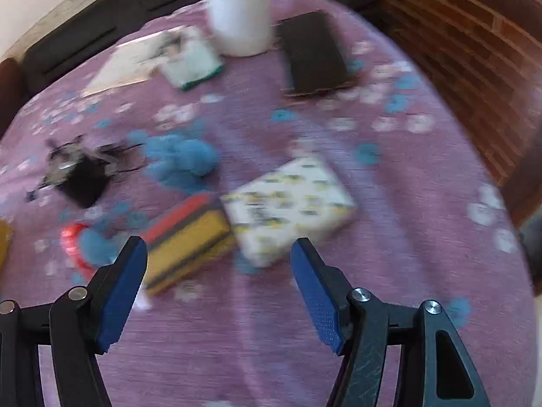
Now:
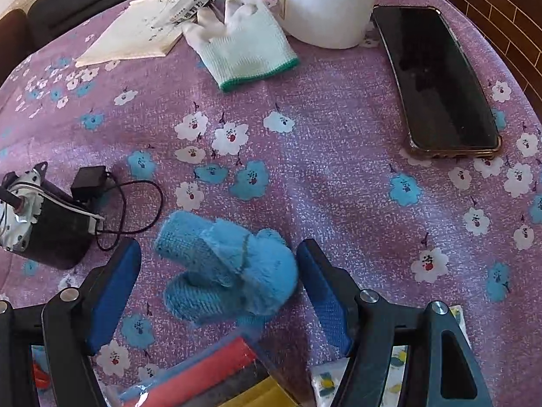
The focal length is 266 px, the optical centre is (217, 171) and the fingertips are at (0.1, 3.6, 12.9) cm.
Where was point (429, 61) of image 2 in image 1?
[308, 45]
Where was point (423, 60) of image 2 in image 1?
[299, 44]
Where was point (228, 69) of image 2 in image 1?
[183, 79]
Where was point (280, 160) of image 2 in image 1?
[210, 115]
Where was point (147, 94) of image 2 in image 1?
[137, 103]
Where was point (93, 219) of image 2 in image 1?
[109, 166]
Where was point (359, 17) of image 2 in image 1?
[261, 33]
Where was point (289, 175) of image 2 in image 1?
[214, 121]
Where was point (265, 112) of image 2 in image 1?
[202, 95]
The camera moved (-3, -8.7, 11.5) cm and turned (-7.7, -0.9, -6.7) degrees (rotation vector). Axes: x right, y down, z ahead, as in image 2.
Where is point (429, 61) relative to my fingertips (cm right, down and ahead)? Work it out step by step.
Match in image 1: (308, 45)
Lens distortion: too large to triangulate
Depth by eye ≈ 13.8 cm
Right of the camera ≈ 15.9 cm
Down from the camera ≈ -8.2 cm
Offset = (right, down, depth) − fingertips = (15.9, -8.2, 13.8) − (0.1, 3.6, 12.9) = (15.8, -11.8, 0.9) cm
Between the fingers? no
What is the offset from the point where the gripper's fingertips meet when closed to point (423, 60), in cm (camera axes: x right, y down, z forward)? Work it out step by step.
Match in image 1: (299, 44)
Lens distortion: too large to triangulate
Depth by eye ≈ 14.1 cm
Right of the camera ≈ 15.4 cm
Down from the camera ≈ -8.3 cm
Offset = (right, down, depth) − fingertips = (15.4, -8.3, 14.1) − (0.1, 3.6, 12.9) = (15.3, -11.9, 1.2) cm
Between the fingers? no
